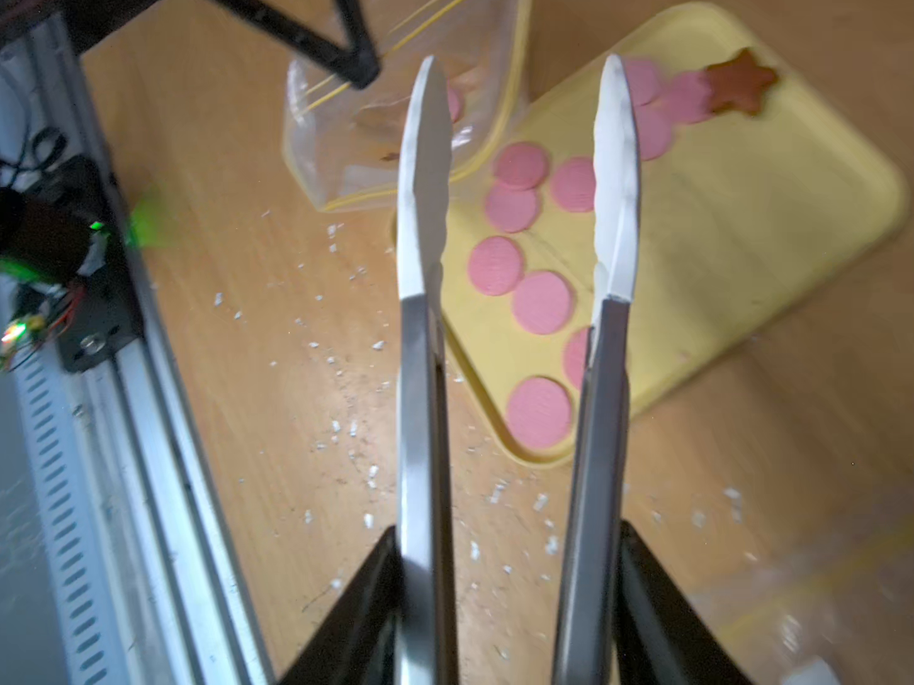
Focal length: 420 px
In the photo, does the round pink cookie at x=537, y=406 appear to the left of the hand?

Nope

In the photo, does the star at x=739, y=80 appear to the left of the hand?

Nope

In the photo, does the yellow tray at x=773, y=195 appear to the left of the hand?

Nope

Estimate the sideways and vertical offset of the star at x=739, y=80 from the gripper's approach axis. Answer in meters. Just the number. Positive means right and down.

0.172, -0.086

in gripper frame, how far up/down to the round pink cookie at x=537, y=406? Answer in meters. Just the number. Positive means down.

0.095

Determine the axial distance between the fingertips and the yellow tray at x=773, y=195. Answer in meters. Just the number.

0.232

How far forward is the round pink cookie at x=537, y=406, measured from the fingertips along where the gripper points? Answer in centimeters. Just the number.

16.2

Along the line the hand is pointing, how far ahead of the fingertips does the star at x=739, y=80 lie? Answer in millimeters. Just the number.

279

